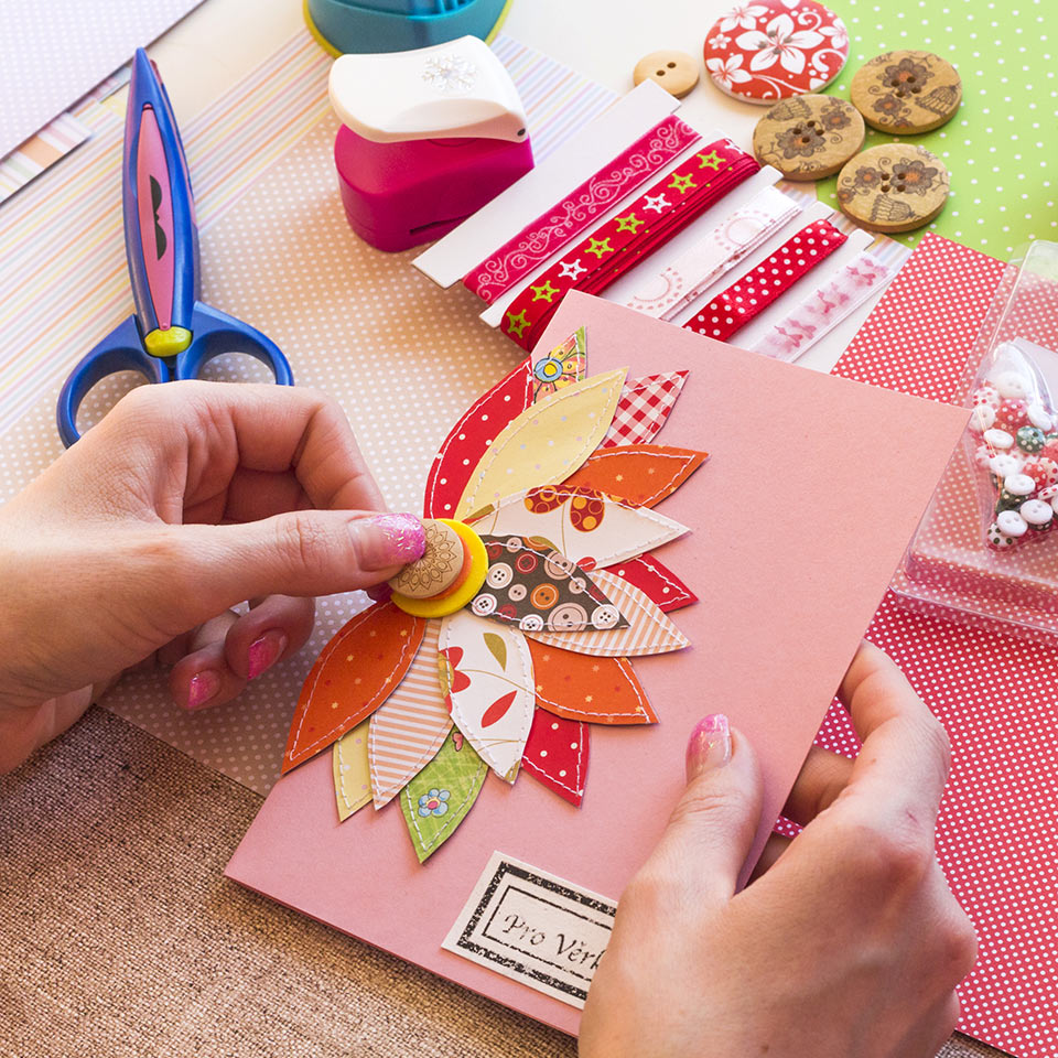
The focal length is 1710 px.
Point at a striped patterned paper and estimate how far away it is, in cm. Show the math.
Position in the image: (409, 724)
Opposite edges: (380, 806), (440, 623)
Apparent span = √((440 − 380)² + (806 − 623)²) = 193 px
Physical span ≈ 4.8 cm
Distance from the camera = focal length × physical span ÷ apparent span = 1710 × 4.8 ÷ 193 = 42.5 cm
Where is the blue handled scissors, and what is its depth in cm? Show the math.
Position in the image: (160, 267)
Opposite edges: (140, 49), (163, 379)
Apparent span = √((163 − 140)² + (379 − 49)²) = 331 px
Physical span ≈ 9.5 cm
Distance from the camera = focal length × physical span ÷ apparent span = 1710 × 9.5 ÷ 331 = 49.1 cm
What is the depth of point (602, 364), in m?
0.460
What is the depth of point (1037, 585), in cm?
45.3
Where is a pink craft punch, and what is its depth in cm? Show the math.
Position in the image: (424, 138)
Opposite edges: (354, 230), (490, 50)
Apparent span = √((490 − 354)² + (230 − 50)²) = 226 px
Physical span ≈ 6.5 cm
Distance from the camera = focal length × physical span ÷ apparent span = 1710 × 6.5 ÷ 226 = 49.2 cm
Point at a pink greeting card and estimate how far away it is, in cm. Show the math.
Position in the image: (723, 647)
Opposite edges: (365, 939), (828, 377)
Apparent span = √((828 − 365)² + (939 − 377)²) = 728 px
Physical span ≈ 18.3 cm
Distance from the camera = focal length × physical span ÷ apparent span = 1710 × 18.3 ÷ 728 = 43.0 cm
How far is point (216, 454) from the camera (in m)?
0.448
